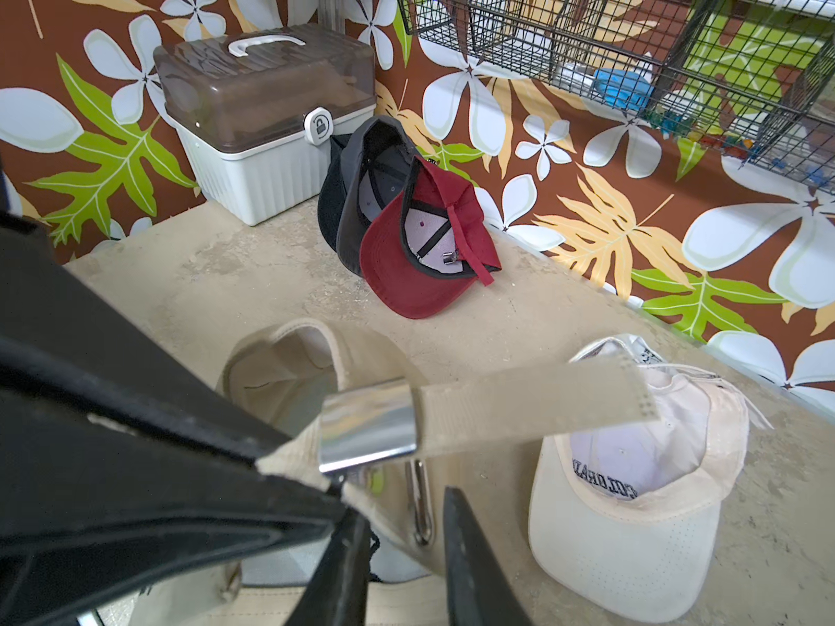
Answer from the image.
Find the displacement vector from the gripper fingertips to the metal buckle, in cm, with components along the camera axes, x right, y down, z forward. (-0.8, -2.8, -2.3)
